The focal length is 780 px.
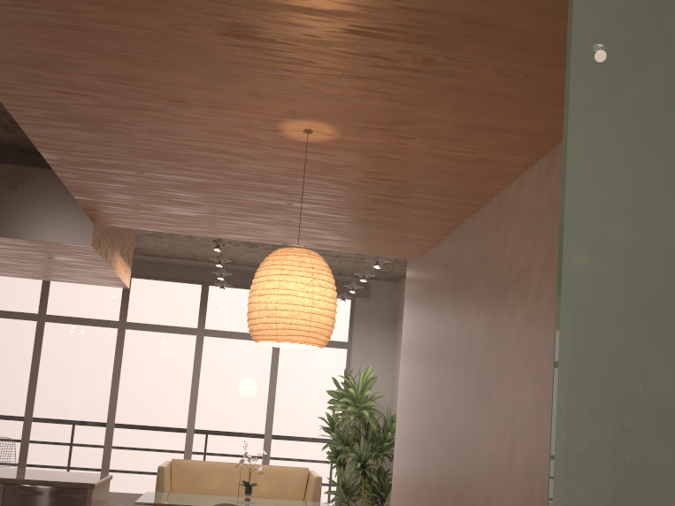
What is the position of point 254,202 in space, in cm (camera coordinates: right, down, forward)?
(-54, -33, 513)

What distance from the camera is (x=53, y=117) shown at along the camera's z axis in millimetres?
3906

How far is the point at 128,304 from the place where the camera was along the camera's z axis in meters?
10.4

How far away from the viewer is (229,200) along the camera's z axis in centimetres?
513

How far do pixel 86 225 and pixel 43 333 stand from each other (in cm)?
462

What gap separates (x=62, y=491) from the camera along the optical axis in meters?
5.07

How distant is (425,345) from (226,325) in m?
5.13

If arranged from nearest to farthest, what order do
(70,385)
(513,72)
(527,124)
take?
(513,72) < (527,124) < (70,385)

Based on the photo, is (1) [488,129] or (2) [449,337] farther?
(2) [449,337]

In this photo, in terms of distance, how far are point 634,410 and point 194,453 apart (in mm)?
9792

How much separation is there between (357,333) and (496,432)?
22.0 ft

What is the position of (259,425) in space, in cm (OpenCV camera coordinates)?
(-104, 231, 1030)

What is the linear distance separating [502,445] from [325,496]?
6.76 metres

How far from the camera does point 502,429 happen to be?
3960 millimetres

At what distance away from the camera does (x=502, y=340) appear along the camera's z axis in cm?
413

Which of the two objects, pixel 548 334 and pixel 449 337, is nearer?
pixel 548 334

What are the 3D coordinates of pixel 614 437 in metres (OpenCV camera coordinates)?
(0.33, 0.22, 0.90)

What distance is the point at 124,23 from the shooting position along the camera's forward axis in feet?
9.51

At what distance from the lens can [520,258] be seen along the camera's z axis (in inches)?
157

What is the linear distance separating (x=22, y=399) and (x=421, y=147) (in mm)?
7943

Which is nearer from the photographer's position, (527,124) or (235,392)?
(527,124)

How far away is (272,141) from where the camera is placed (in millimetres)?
3968

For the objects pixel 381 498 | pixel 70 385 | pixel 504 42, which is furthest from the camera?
pixel 70 385
